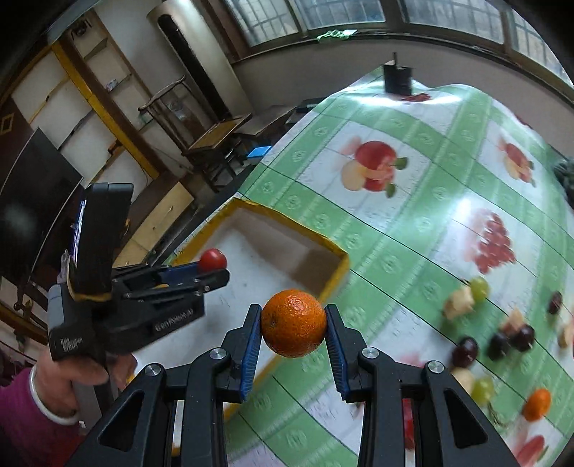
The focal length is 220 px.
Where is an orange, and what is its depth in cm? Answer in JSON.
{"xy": [293, 320], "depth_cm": 10.2}
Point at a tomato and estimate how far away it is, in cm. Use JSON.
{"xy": [212, 260], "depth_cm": 21.6}
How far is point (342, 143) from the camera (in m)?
0.285
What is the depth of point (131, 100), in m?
1.084
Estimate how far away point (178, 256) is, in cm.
27.1
